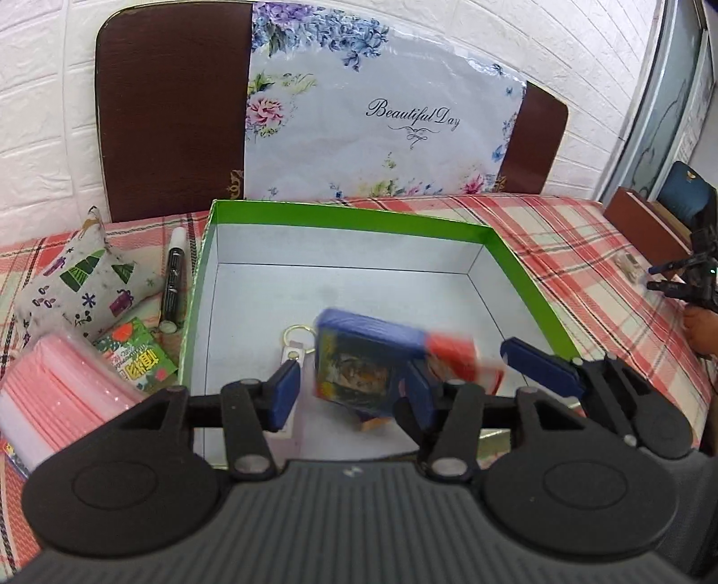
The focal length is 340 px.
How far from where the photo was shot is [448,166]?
1.701 feet

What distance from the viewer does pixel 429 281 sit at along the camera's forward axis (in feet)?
1.148

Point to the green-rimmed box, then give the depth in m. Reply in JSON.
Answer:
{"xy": [350, 214], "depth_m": 0.292}

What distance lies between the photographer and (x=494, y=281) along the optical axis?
32.9 centimetres

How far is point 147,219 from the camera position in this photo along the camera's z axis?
34.2 cm

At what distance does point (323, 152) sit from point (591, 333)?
41.9cm

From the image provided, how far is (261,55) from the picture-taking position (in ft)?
0.932

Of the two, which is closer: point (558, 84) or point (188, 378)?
point (188, 378)

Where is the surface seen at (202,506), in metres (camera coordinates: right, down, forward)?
(-0.026, 0.038, 0.046)

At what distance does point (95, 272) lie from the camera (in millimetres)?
202

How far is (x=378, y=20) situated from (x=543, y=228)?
0.456 m

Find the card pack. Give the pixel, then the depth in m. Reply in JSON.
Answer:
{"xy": [382, 360], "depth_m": 0.144}

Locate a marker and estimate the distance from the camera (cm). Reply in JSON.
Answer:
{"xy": [174, 279], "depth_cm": 26.2}

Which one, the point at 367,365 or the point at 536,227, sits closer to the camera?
the point at 367,365

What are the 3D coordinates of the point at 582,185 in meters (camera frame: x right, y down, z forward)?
(0.737, -0.331, 0.843)

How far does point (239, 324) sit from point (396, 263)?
168mm

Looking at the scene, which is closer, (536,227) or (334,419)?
(334,419)

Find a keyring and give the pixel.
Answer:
[296, 342]

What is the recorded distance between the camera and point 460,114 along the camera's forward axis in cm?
45.6

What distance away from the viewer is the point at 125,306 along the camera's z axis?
0.731 feet

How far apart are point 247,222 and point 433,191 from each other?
37.0 centimetres
